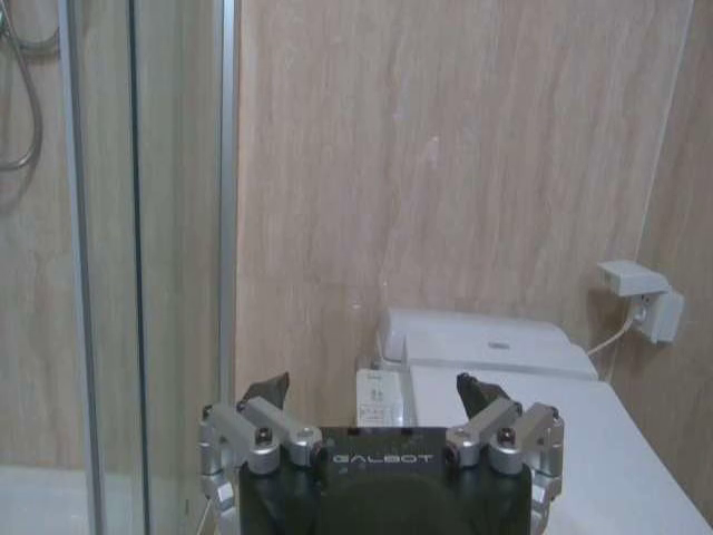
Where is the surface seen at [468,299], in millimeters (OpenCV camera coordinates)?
(288, 55, 964)

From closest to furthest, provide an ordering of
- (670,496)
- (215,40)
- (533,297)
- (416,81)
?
(670,496), (215,40), (416,81), (533,297)

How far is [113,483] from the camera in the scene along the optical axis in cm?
50.8

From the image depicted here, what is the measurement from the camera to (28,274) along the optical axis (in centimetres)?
86.8

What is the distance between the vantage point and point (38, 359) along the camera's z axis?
0.896 metres

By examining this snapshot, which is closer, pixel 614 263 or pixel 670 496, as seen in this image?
pixel 670 496

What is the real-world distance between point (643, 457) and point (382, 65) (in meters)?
0.757

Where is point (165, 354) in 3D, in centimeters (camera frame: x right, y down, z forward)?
(-34.7, 11.1, 64.2)

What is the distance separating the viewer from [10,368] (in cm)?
89.7

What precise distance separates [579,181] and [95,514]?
110.4 centimetres

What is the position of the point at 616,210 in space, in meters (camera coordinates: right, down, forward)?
(0.676, -0.122, 0.945)

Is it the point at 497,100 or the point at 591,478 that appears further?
the point at 497,100

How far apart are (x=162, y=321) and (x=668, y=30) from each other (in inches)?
48.37

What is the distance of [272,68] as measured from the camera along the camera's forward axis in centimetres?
83.9

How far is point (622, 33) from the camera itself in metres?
0.866

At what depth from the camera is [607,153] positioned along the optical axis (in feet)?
3.010

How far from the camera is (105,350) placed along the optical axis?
500mm

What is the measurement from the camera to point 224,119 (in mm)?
831

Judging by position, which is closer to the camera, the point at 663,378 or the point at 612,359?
the point at 663,378

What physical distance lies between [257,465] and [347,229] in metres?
0.790

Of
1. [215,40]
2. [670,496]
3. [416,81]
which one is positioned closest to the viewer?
[670,496]

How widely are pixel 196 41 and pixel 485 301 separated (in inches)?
32.18

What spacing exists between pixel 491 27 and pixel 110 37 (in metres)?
0.764
